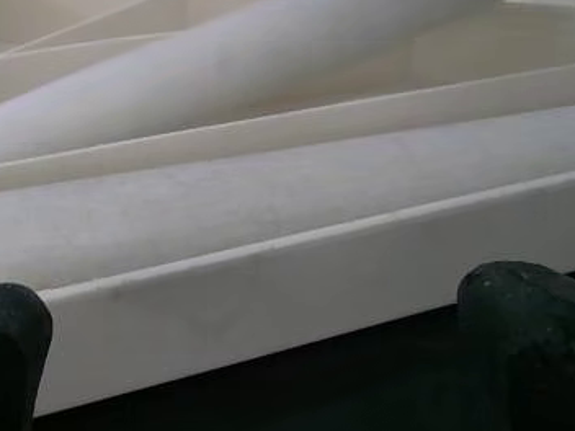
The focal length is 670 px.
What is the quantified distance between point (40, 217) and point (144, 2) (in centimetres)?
15.6

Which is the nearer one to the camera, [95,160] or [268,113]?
[95,160]

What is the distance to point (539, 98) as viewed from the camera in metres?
0.211

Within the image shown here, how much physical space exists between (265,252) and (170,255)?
0.020 m

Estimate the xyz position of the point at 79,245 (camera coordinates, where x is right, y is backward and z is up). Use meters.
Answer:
(-0.043, -0.134, -0.006)

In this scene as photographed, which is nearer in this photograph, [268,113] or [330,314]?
[330,314]

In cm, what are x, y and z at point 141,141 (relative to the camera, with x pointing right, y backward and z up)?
(-3.6, -16.3, 1.8)

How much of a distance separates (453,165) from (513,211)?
18 mm

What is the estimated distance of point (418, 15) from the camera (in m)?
0.201

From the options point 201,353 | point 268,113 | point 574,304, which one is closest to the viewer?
point 574,304

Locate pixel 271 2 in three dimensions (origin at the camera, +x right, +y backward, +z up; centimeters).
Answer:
(-0.5, -19.7, 6.3)

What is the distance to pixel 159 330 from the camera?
140mm

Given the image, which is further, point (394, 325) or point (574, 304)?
point (394, 325)

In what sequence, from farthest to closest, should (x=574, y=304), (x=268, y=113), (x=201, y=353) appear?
(x=268, y=113)
(x=201, y=353)
(x=574, y=304)

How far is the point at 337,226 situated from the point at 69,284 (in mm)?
59

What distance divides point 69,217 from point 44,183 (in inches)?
0.69

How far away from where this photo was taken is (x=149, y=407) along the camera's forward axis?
161 millimetres

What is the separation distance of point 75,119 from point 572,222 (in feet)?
0.431

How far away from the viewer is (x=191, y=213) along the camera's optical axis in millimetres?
146

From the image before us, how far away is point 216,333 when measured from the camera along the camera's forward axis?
0.149 m

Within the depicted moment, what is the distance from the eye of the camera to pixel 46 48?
0.704 feet

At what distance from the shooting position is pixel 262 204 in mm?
153

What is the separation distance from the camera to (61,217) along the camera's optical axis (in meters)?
0.138
